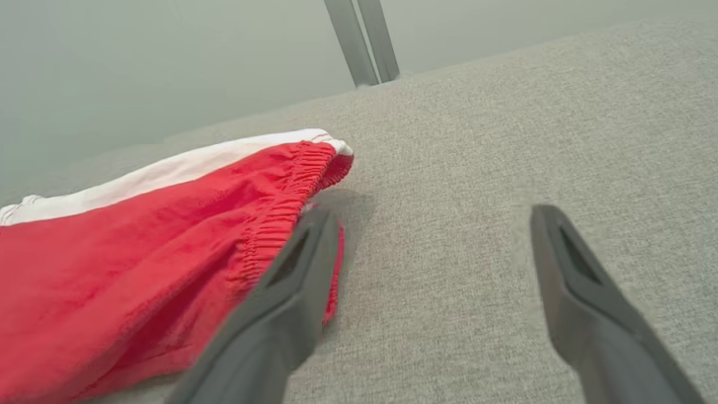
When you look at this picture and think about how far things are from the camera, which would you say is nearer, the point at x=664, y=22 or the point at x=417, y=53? I'd say the point at x=664, y=22.
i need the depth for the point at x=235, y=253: About 21.7 cm.
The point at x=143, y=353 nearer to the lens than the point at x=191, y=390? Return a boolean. False
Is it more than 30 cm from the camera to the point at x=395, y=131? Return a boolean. True
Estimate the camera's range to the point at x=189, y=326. Roughly 21.7 cm from the viewpoint.
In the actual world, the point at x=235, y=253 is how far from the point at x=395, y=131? I'd say 17.3 cm.
